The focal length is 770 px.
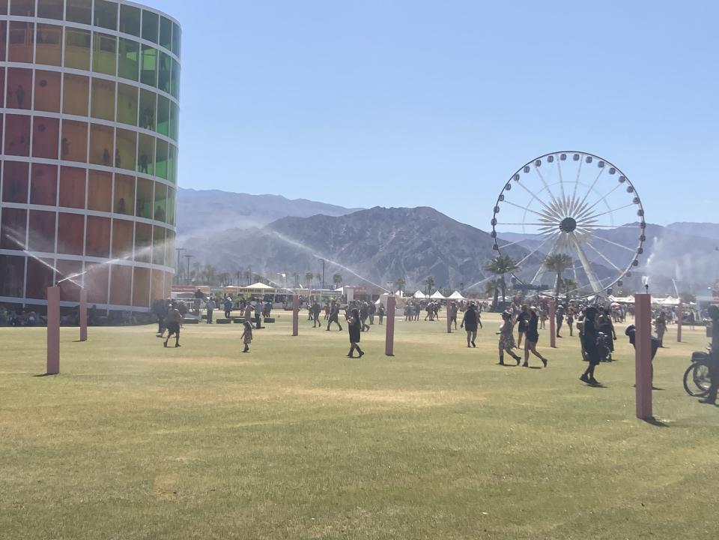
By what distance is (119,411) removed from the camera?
12.2 metres

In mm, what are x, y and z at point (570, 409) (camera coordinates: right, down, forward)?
(3624, 2401, 13180)

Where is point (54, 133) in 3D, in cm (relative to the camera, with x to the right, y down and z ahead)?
(-2244, -999, 5638)

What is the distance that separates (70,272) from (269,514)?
176 ft

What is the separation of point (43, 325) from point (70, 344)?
2089 cm

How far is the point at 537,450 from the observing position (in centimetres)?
963

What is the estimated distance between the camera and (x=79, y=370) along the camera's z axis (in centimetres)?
1848

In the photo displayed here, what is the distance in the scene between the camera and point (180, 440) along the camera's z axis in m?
9.89

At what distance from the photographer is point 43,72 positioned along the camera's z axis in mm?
56188

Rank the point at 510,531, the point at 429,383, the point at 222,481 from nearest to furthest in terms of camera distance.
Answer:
the point at 510,531 → the point at 222,481 → the point at 429,383

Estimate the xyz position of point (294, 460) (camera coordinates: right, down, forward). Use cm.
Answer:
(-75, 219, 886)

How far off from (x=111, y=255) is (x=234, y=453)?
52.8 metres

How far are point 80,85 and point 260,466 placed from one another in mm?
54987

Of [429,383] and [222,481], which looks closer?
[222,481]

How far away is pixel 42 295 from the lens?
54.8 metres

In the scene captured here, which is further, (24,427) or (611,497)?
(24,427)

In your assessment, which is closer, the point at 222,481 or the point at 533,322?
the point at 222,481

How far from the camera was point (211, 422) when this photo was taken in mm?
11289

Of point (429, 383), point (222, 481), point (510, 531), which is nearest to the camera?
point (510, 531)

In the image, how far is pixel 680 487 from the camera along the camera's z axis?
7.95 m

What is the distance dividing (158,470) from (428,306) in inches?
2399

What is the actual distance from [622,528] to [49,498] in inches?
204

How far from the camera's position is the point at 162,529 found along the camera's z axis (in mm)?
6340
